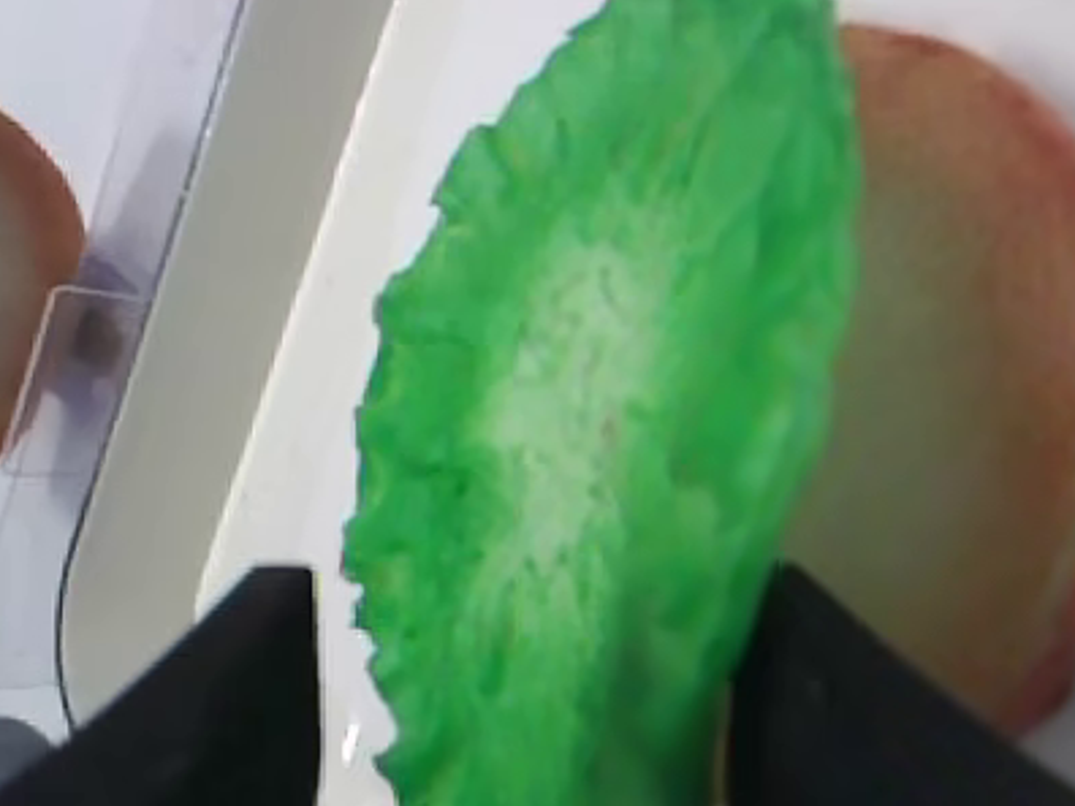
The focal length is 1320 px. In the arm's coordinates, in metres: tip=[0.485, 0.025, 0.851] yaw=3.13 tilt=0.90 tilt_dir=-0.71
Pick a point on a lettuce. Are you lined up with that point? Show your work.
Lettuce: pixel (590, 449)
Where the gripper would land if lowered straight down: (521, 650)
Gap right in the picture ~ 0.008 m
Gap up in the picture ~ 0.018 m
Picture right, in the arm's axes = (cos(yaw), sin(yaw)) = (cos(3.13), sin(3.13)) = (-1.000, 0.012)
Picture up, in the arm's axes = (-sin(yaw), cos(yaw)) = (-0.012, -1.000)
Move = gap right * picture right + gap up * picture up = 0.008 * (-1.000, 0.012) + 0.018 * (-0.012, -1.000) = (-0.008, -0.018) m
Target = tip + move = (0.485, 0.025) + (-0.008, -0.018) = (0.477, 0.007) m
Distance to move = sqrt((-0.008)**2 + (-0.018)**2) = 0.01970 m
Lined up (within 0.02 m)? 0.01970 < 0.02, so yes
